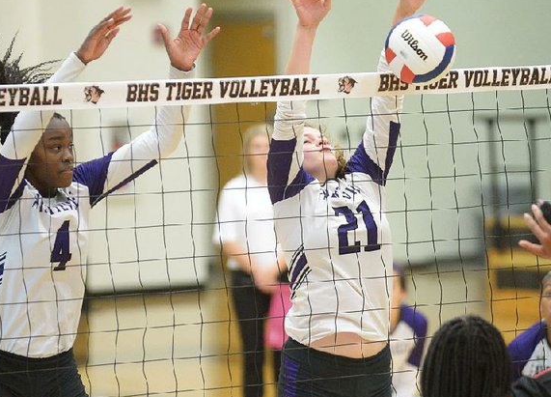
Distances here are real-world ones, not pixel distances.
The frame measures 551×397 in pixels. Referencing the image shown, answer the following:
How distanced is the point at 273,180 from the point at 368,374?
2.71ft

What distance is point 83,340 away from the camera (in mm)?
20806

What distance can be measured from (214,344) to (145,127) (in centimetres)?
532

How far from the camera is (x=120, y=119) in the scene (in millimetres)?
24436

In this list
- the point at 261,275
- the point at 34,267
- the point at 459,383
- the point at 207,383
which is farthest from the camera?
the point at 207,383

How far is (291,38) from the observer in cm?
2502

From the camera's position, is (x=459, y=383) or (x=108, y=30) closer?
(x=459, y=383)

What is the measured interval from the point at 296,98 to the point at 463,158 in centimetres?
1595

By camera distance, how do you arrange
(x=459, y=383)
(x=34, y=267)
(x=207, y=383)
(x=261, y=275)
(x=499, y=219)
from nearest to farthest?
(x=459, y=383) → (x=34, y=267) → (x=261, y=275) → (x=207, y=383) → (x=499, y=219)

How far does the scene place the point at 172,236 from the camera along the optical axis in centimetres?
2376

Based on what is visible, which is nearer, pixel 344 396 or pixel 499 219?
pixel 344 396

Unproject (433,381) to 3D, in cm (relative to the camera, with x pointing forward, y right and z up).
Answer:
(457, 37, -43)

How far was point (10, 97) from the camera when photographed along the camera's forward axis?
7.07 m

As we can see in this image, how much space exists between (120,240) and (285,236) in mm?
17143

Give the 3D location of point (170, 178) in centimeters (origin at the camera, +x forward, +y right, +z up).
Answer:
(2450, -132, 26)

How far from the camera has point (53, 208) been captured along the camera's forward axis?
285 inches

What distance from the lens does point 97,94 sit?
7.24m

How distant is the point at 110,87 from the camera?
23.9 feet

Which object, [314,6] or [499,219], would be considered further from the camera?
[499,219]

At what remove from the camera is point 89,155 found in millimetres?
24148

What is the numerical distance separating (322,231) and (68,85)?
44.8 inches

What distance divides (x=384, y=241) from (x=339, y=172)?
52cm

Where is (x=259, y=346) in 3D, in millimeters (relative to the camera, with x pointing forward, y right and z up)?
(13424, -113, -1020)
